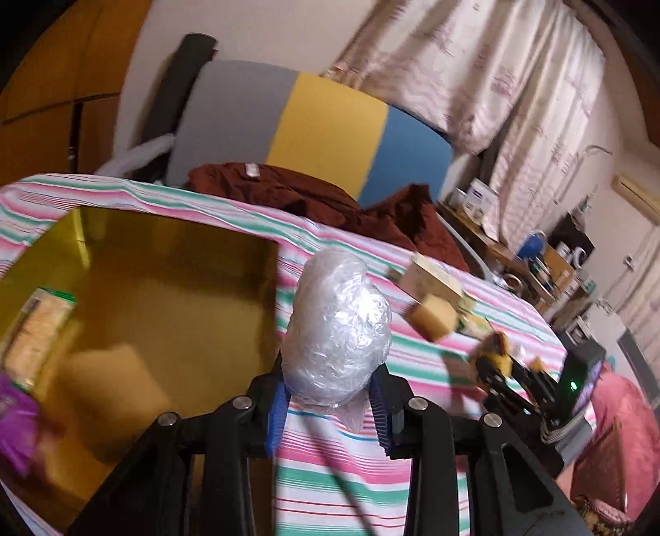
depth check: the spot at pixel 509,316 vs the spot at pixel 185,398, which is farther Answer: spot at pixel 509,316
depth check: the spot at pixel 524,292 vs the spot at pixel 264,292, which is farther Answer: spot at pixel 524,292
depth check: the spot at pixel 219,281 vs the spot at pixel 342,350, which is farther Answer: spot at pixel 219,281
